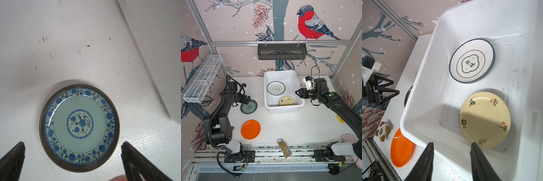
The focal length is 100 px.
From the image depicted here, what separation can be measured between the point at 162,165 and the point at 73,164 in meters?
0.183

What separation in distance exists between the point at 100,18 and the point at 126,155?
24.1 cm

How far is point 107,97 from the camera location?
206 millimetres

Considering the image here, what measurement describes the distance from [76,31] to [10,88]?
180mm

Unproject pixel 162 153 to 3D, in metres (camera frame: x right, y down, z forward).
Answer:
(0.142, 0.120, 0.240)

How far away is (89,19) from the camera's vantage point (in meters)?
0.225

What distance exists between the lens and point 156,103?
9.52 inches

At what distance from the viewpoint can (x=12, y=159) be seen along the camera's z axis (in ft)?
0.220

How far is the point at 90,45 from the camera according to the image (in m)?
0.222

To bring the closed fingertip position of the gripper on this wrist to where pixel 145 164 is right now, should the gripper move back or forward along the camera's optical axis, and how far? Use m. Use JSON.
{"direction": "back", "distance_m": 0.017}

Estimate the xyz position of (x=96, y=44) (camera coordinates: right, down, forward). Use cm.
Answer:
(1.2, -9.2, 22.4)

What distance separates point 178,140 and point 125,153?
0.718 feet

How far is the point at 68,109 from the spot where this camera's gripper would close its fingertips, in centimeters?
11.6

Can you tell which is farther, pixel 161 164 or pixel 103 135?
pixel 161 164

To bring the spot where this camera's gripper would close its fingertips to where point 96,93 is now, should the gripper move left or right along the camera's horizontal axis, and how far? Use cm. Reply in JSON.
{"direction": "right", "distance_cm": 2.7}

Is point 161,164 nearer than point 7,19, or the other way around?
point 7,19

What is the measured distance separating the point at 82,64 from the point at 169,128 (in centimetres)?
22.1

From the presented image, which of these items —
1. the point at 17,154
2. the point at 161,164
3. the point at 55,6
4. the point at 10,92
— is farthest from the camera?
the point at 161,164

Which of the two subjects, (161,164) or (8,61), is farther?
(161,164)

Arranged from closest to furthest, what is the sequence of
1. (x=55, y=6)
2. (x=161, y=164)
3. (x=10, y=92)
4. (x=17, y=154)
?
(x=17, y=154), (x=10, y=92), (x=55, y=6), (x=161, y=164)

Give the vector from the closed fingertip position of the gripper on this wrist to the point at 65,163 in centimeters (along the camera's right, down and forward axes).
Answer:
(-3.0, 8.0, 9.4)

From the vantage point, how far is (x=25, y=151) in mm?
183

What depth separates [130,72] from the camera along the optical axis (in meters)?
0.233

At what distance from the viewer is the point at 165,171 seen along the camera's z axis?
0.787 feet

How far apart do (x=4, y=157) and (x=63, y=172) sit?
0.171 meters

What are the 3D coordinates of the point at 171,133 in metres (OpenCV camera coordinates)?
(0.164, 0.083, 0.247)

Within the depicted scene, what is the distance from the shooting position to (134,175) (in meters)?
0.087
